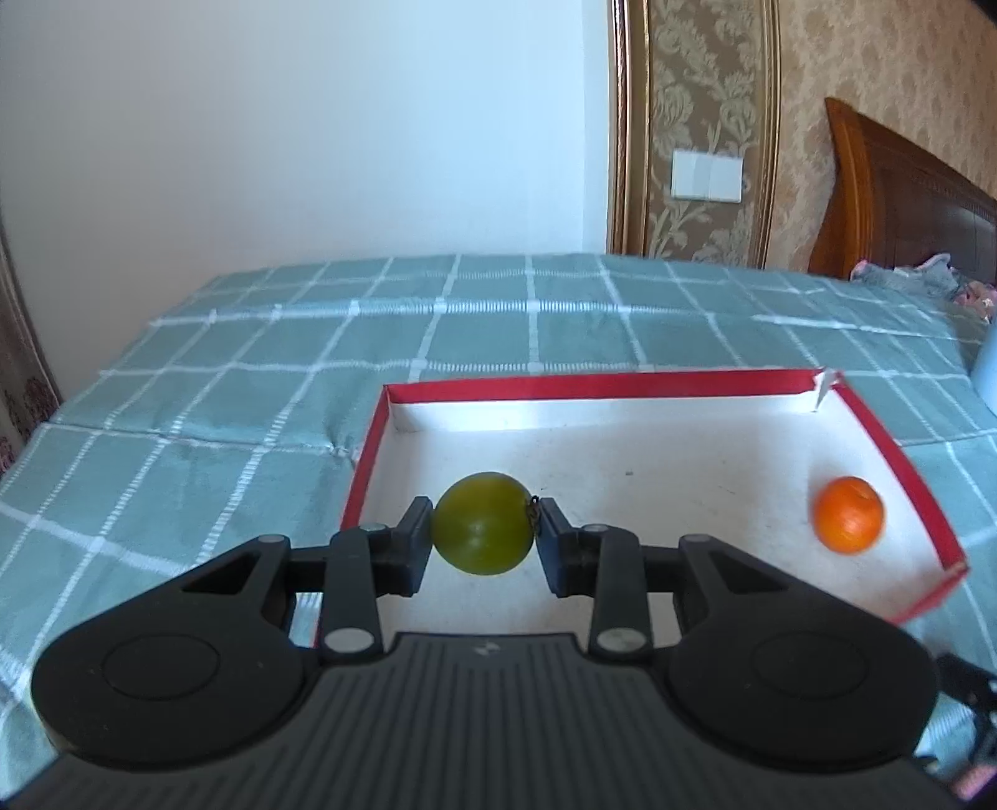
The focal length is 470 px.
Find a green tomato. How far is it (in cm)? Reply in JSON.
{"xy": [483, 529], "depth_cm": 13.1}
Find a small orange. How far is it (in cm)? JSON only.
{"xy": [849, 516], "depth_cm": 17.7}
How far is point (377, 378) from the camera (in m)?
0.347
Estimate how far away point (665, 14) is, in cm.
55.2
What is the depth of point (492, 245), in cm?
81.7
